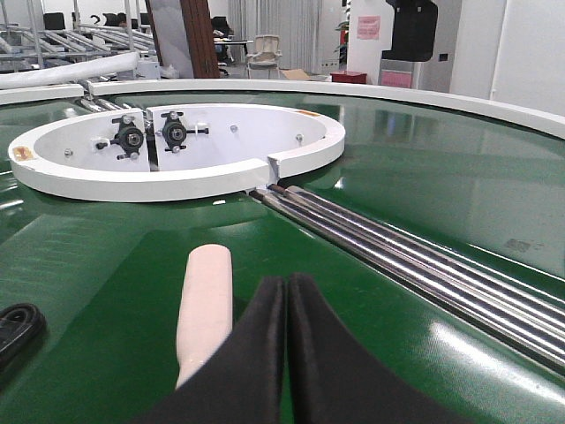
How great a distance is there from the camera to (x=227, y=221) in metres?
0.574

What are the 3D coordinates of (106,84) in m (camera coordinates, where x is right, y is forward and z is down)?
(-0.634, 1.561, -0.402)

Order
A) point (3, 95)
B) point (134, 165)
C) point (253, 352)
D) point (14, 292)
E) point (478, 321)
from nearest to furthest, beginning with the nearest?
point (253, 352) < point (478, 321) < point (14, 292) < point (134, 165) < point (3, 95)

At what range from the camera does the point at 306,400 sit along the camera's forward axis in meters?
0.072

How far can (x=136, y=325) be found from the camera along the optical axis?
0.377 m

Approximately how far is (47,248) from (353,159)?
0.548 meters

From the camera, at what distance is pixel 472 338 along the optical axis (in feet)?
1.189

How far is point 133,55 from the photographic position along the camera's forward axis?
1969mm

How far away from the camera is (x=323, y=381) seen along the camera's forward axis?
2.71 inches

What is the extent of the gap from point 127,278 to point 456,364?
1.034 ft

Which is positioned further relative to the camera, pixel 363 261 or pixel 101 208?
pixel 101 208

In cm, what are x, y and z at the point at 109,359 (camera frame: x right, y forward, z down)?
(-13.6, 33.9, 12.7)

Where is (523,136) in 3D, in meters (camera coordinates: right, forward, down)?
(0.556, 1.020, -0.140)

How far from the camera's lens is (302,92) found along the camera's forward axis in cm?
166.1

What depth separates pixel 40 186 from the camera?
0.651m

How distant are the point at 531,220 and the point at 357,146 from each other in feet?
1.361

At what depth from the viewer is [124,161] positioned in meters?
1.065

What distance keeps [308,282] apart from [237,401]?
48mm

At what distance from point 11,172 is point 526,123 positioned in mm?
1132

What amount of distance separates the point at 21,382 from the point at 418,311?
323 millimetres

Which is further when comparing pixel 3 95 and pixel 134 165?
pixel 3 95

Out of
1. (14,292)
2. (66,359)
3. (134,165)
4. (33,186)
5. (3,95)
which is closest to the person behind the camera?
(66,359)

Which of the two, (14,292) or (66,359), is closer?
(66,359)
